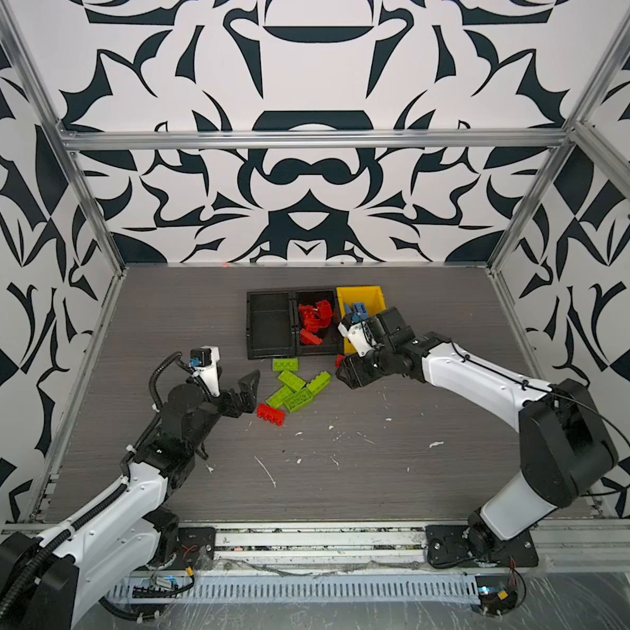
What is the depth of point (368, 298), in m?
1.08
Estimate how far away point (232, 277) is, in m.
1.25
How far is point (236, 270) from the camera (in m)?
1.27
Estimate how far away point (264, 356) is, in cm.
101.2
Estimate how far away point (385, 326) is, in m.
0.72
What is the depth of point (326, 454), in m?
0.87
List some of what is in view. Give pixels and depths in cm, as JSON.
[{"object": "green lego long", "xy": [280, 397], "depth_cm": 95.3}, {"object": "green lego 2x4", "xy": [296, 383], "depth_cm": 96.6}, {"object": "red lego small", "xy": [276, 417], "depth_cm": 91.4}, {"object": "green lego upside down", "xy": [296, 401], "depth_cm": 92.9}, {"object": "green lego flat top", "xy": [279, 365], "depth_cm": 101.4}]
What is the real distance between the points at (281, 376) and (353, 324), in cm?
25.0
